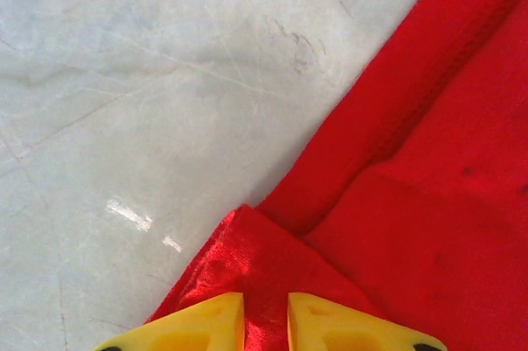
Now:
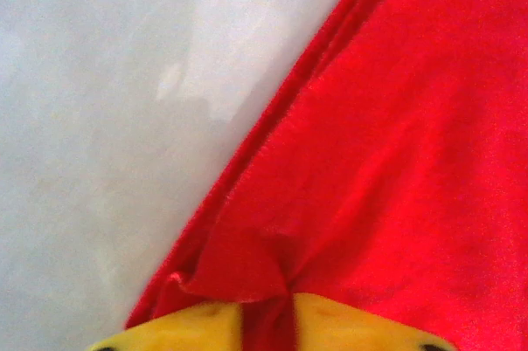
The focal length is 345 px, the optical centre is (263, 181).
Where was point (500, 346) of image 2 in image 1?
out of view
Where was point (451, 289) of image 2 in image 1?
out of view
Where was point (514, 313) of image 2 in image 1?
out of view
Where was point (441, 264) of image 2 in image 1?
out of view
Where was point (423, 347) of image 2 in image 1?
on the gripper
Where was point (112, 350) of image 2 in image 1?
on the gripper
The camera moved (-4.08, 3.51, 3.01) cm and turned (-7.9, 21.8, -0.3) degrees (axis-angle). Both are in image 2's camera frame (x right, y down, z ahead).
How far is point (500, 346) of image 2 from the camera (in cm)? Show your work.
Match in image 1: out of view, so can't triangulate
Depth by eye ~ 11.7 cm
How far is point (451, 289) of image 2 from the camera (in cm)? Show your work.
Match in image 1: out of view, so can't triangulate
Depth by eye ~ 10.8 cm
